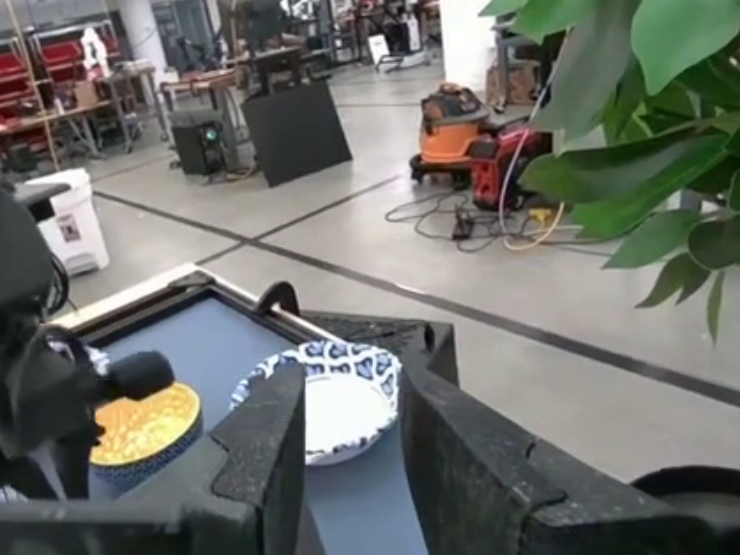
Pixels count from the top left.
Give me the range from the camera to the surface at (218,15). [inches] 214.9 in
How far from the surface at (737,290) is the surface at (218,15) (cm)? 491.6 cm
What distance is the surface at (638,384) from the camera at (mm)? 2040 mm
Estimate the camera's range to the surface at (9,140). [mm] 5733 mm
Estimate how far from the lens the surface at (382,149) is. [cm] 535.1 cm
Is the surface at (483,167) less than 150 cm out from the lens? nope
